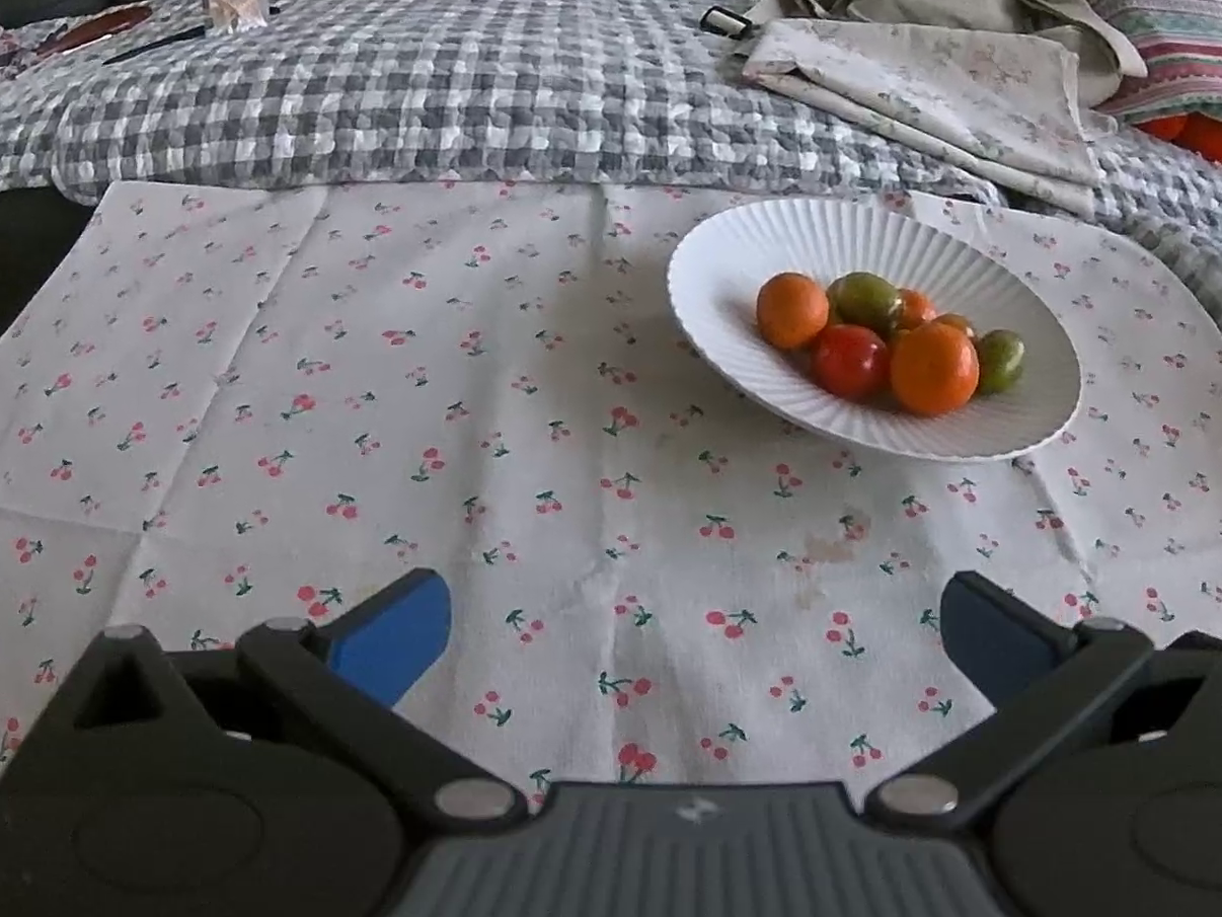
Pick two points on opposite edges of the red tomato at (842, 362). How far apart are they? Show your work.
Physical size: about 3.6 cm
Endpoints: (812, 362), (889, 362)
Apparent size = 889 - 812 = 77 px
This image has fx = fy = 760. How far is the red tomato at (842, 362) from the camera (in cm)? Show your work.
Depth = focal length * physical size / apparent size = 760 * 3.6 / 77 = 35.5 cm
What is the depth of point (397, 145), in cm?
46.3
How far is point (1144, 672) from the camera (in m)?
0.076
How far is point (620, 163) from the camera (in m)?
0.487
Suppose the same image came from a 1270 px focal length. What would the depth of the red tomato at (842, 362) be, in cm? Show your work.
Depth = focal length * physical size / apparent size = 1270 * 3.6 / 77 = 59.4 cm
